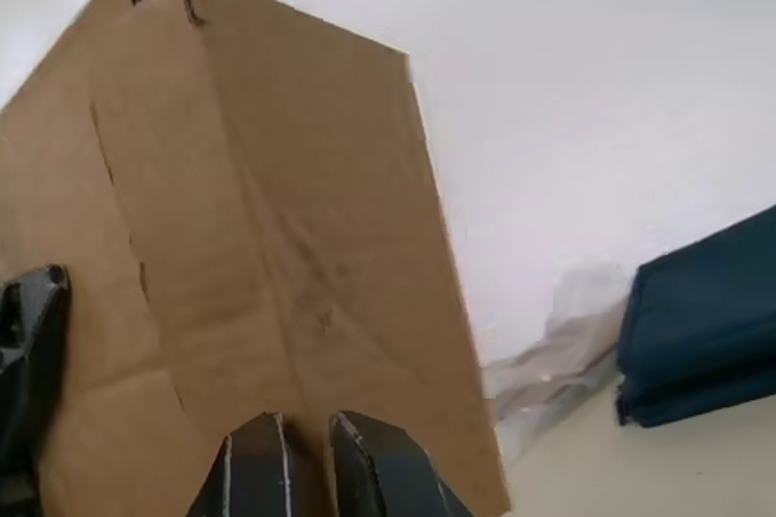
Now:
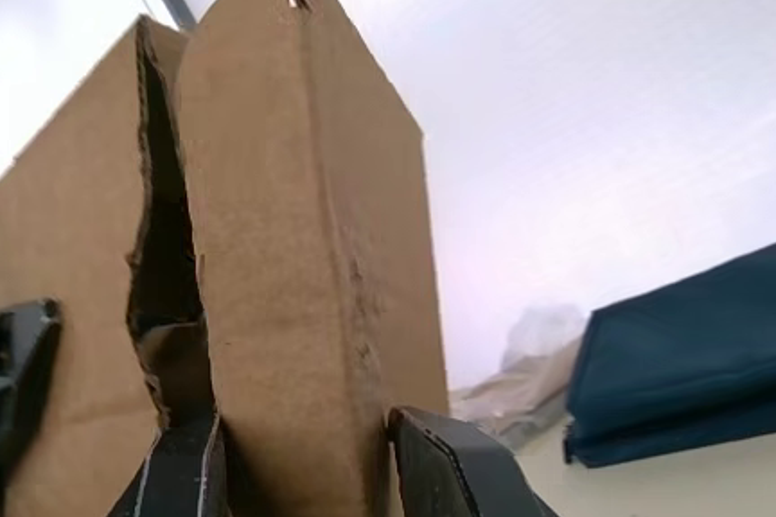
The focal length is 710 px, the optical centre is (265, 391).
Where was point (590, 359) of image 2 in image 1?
[638, 316]
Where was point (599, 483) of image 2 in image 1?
[655, 442]
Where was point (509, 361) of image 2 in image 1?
[553, 326]
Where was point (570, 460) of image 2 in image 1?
[623, 421]
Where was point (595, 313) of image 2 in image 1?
[641, 268]
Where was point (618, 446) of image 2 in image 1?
[675, 402]
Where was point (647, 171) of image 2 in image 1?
[689, 116]
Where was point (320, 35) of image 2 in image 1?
moved
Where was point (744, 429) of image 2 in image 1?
out of view
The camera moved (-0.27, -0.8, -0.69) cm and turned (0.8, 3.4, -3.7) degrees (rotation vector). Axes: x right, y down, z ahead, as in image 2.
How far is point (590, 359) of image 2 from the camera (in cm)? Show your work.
Match in image 1: (638, 316)
Lens distortion: small
Without the rotation = (638, 316) rotated by (-0.8, -3.4, 3.7) degrees = (589, 350)
Parallax in y = 350 − 359 = -9 px, too small to triangulate
Depth by eye ≈ 54.8 cm
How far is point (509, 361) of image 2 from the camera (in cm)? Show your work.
Match in image 1: (553, 326)
Lens distortion: small
Without the rotation = (553, 326) rotated by (-0.8, -3.4, 3.7) degrees = (508, 354)
Parallax in y = 354 − 361 = -7 px, too small to triangulate
Depth by eye ≈ 72.2 cm
